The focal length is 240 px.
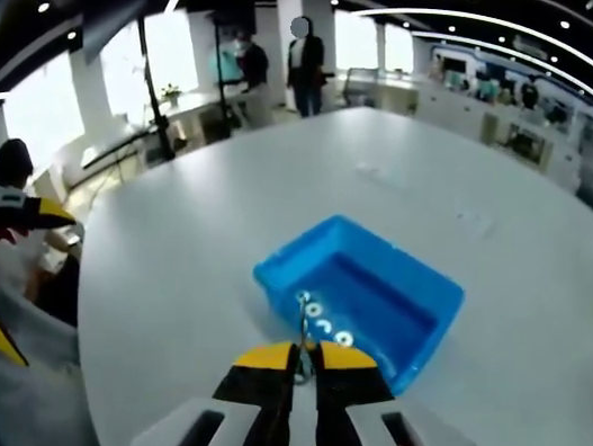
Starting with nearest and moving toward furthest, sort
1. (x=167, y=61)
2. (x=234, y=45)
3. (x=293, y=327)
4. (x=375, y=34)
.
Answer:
(x=293, y=327) → (x=234, y=45) → (x=167, y=61) → (x=375, y=34)

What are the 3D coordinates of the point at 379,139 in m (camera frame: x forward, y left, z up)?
(0.637, -0.240, 0.245)

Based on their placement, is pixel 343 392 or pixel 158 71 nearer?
pixel 343 392

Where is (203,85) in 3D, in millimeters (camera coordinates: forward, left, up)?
(2984, 1422, 2074)

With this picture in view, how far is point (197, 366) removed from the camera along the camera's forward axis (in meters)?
0.195

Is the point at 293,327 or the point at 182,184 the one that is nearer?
the point at 293,327

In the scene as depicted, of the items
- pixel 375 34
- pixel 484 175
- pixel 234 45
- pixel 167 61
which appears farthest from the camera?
pixel 375 34

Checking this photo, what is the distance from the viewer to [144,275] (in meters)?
0.294

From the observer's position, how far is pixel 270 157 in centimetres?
56.8

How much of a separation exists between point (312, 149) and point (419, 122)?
54.1 centimetres

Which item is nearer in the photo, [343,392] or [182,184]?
[343,392]

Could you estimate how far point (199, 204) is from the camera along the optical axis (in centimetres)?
42.6

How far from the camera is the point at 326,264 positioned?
28.8 cm

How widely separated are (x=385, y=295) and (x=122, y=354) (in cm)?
31.8

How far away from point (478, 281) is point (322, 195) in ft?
0.950

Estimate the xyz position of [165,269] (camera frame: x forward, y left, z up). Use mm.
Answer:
(301, 186, -66)

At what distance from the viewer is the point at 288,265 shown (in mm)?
255

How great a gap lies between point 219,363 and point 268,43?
407.1cm

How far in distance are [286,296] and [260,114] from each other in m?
2.335

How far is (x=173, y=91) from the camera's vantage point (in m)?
2.321

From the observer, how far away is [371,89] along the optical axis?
2188 mm

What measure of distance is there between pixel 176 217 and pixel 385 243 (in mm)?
353

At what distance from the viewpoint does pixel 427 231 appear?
1.066ft
